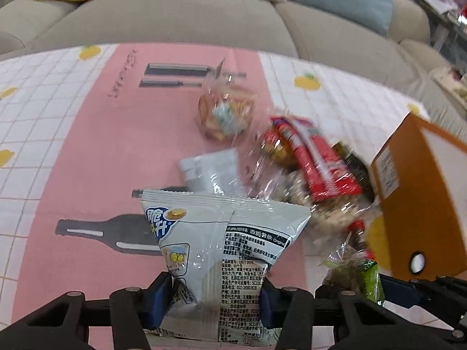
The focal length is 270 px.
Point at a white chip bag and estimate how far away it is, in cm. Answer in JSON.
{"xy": [219, 244], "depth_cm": 13.1}
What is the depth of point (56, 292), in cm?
21.8
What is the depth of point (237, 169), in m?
0.314
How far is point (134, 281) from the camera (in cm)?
23.7
